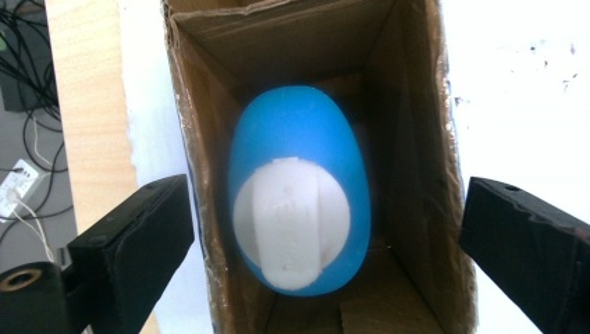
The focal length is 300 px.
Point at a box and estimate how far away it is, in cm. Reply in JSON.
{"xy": [356, 48], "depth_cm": 18.9}
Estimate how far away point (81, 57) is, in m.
0.30
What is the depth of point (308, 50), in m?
0.17
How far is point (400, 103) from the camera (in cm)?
15.5
